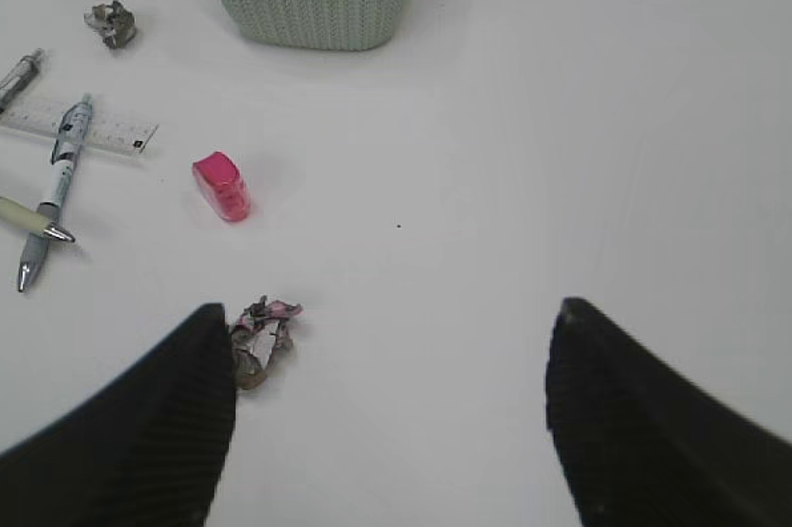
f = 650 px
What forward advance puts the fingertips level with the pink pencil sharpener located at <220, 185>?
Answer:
approx. 241 mm
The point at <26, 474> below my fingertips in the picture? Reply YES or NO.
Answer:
YES
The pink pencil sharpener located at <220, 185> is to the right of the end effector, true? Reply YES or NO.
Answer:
NO
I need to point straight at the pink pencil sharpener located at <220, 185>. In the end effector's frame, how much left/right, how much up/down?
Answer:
left by 91 mm, down by 82 mm
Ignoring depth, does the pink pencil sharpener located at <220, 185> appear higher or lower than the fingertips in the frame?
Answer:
higher
